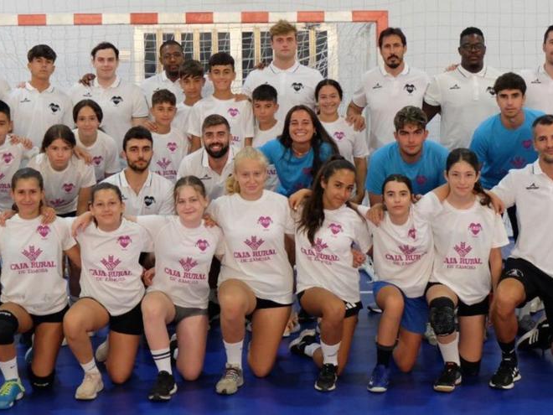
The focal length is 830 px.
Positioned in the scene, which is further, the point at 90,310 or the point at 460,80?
the point at 460,80

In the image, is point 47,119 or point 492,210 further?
point 47,119

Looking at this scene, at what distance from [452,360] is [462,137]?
2424mm

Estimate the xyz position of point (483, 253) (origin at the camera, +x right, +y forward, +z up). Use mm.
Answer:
(1259, 5100, -281)

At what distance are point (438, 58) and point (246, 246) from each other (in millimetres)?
5548

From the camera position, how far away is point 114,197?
4974 mm

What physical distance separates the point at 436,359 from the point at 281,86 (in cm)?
268

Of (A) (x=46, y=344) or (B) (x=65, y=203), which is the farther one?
(B) (x=65, y=203)

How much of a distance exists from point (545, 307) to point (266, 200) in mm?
1863

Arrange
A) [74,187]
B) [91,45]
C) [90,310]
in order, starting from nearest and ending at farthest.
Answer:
[90,310] → [74,187] → [91,45]

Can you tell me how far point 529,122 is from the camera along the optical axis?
6.00 metres

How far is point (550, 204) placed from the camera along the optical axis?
16.9 ft

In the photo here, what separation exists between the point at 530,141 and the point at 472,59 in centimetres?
115

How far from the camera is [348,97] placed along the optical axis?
29.5 feet

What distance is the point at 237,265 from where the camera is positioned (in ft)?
17.2

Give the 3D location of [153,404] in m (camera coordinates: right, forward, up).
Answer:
(-0.69, 4.66, -1.11)

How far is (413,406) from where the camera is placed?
4.61 m

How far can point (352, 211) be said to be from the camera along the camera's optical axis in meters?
5.26

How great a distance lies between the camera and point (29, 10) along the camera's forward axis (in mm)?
9370

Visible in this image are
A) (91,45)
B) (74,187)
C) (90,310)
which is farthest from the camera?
(91,45)

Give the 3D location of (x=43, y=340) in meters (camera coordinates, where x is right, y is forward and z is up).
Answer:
(-1.39, 4.92, -0.80)

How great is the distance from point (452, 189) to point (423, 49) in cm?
521

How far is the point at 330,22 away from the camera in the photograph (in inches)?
331
